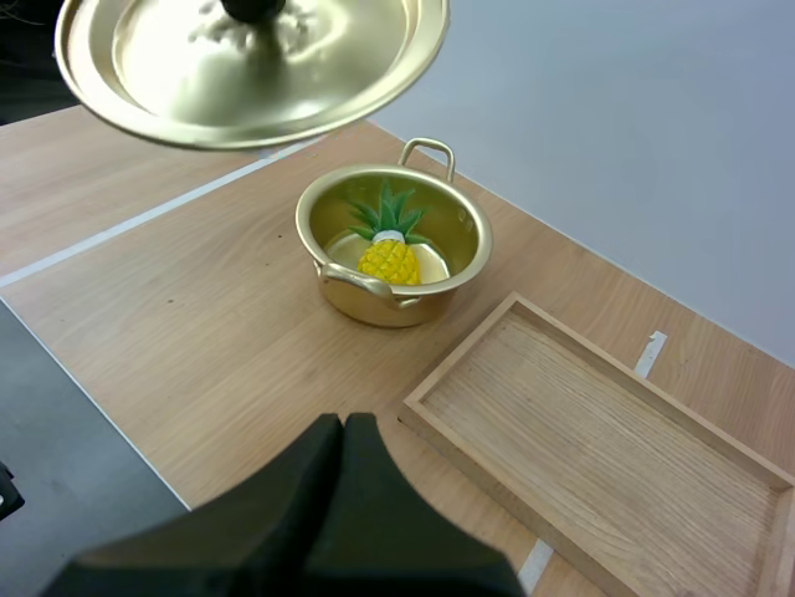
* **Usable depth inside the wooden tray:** 1.5 centimetres
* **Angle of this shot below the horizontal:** 48 deg
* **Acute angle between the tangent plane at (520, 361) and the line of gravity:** 89 deg
